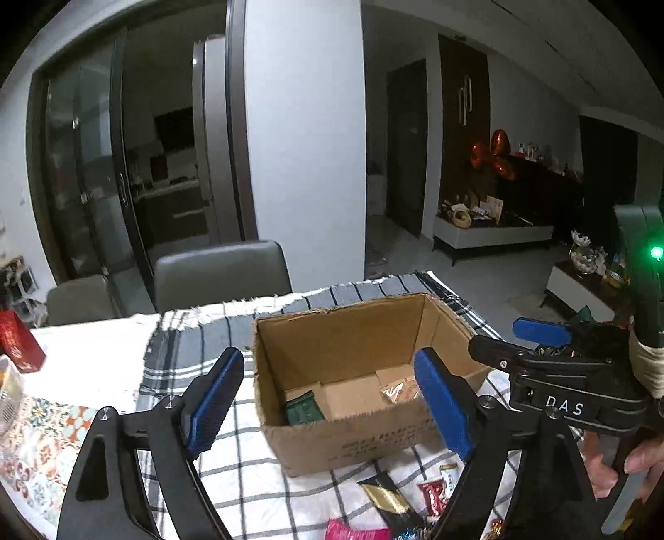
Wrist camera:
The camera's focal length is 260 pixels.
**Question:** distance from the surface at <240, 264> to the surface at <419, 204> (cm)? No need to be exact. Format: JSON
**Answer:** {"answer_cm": 256}

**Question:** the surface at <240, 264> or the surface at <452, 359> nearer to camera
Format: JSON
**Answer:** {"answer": "surface at <452, 359>"}

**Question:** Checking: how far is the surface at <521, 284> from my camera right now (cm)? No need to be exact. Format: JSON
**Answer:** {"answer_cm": 191}

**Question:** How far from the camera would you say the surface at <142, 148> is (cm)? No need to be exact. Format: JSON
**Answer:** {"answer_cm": 240}

